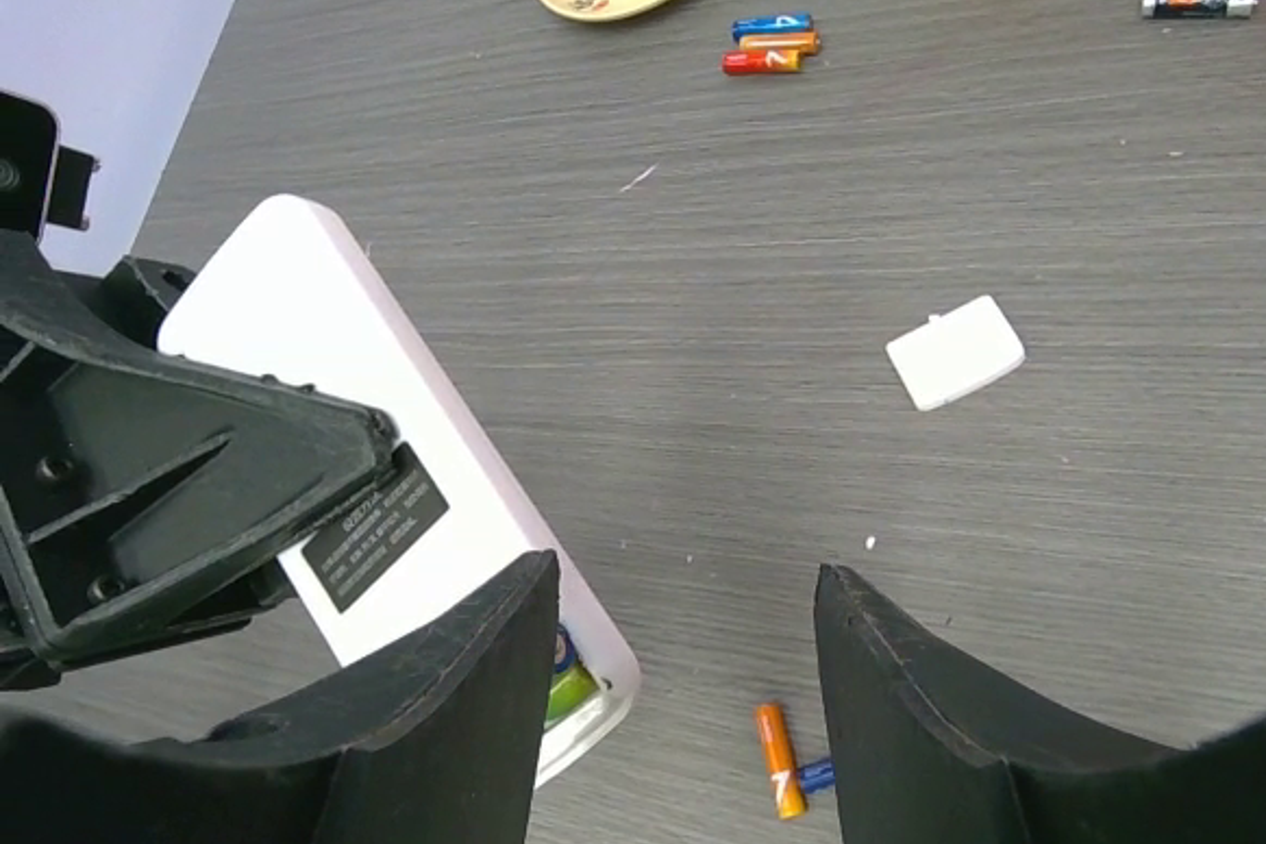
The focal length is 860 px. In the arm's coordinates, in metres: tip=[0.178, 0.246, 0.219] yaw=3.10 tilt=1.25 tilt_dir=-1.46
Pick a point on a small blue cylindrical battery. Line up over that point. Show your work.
Small blue cylindrical battery: pixel (814, 775)
Where the gripper would land: (913, 694)
Error right in the image: about -0.038 m
Error up in the image: about -0.030 m
Image right, in the arm's axes = (cos(yaw), sin(yaw)) = (cos(3.10), sin(3.10)) = (-0.999, 0.042)
Image up, in the arm's axes = (-sin(yaw), cos(yaw)) = (-0.042, -0.999)
Move = error right * image right + error up * image up = -0.038 * (-0.999, 0.042) + (-0.030) * (-0.042, -0.999) = (0.039, 0.028) m
Goal = tip + move = (0.178, 0.246) + (0.039, 0.028) = (0.217, 0.274) m
Length of the move = sqrt(0.039^2 + 0.028^2) = 0.048 m
Lined up before moving (within 0.02 m)? 0.048 >= 0.02, so no
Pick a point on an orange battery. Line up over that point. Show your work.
Orange battery: pixel (771, 725)
Where the gripper would land: (913, 694)
Error right in the image: about -0.055 m
Error up in the image: about -0.010 m
Image right, in the arm's axes = (cos(yaw), sin(yaw)) = (cos(3.10), sin(3.10)) = (-0.999, 0.042)
Image up, in the arm's axes = (-sin(yaw), cos(yaw)) = (-0.042, -0.999)
Move = error right * image right + error up * image up = -0.055 * (-0.999, 0.042) + (-0.010) * (-0.042, -0.999) = (0.055, 0.008) m
Goal = tip + move = (0.178, 0.246) + (0.055, 0.008) = (0.233, 0.254) m
Length of the move = sqrt(0.055^2 + 0.008^2) = 0.056 m
Lined up before moving (within 0.02 m)? 0.056 >= 0.02, so no
